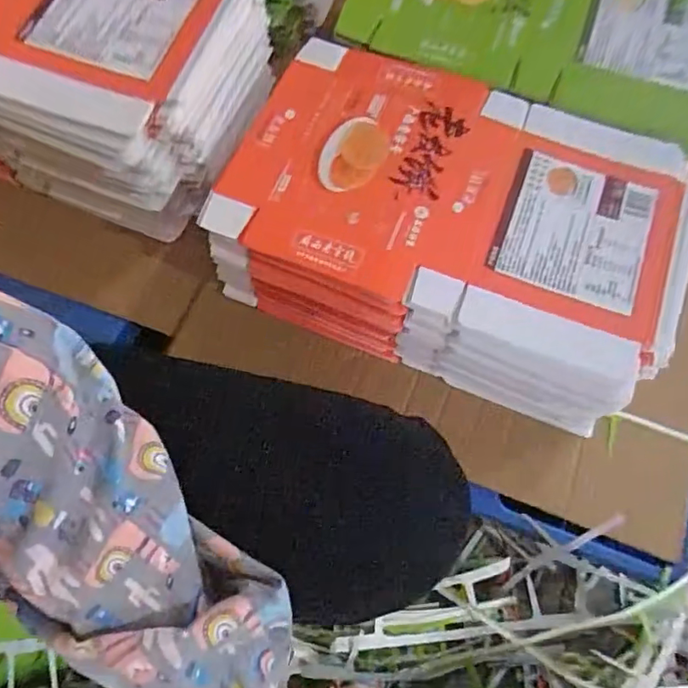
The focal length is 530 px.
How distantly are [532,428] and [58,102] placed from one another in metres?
0.585

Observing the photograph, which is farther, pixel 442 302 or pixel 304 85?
pixel 304 85

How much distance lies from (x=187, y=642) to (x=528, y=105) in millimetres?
593

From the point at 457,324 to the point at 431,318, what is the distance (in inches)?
0.98

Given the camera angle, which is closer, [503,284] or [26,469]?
[26,469]

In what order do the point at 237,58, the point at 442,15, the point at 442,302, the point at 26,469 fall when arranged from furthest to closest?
the point at 442,15 → the point at 237,58 → the point at 442,302 → the point at 26,469

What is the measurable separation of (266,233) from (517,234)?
24.9cm

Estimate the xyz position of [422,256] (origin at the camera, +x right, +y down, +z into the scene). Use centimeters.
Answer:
(7.7, -8.6, 52.2)

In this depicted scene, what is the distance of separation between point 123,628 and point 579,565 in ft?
1.874

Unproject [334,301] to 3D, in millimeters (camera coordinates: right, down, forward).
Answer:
(-10, -44, 554)

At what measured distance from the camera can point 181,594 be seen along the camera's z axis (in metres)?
0.289

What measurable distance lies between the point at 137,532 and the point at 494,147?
500 millimetres

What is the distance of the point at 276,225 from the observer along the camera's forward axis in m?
0.534

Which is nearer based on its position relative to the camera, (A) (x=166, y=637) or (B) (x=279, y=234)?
(A) (x=166, y=637)

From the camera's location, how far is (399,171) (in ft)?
1.844

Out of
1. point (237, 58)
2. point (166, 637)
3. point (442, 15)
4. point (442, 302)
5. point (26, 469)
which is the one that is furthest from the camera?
point (442, 15)

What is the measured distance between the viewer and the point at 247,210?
545mm

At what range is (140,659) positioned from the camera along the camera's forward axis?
26.4 cm

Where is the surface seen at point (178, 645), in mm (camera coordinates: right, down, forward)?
(-83, 151, 265)

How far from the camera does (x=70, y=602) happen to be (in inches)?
10.33

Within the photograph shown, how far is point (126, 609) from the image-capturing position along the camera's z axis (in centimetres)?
27.5

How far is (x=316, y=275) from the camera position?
527 millimetres

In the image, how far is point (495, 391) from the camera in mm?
560
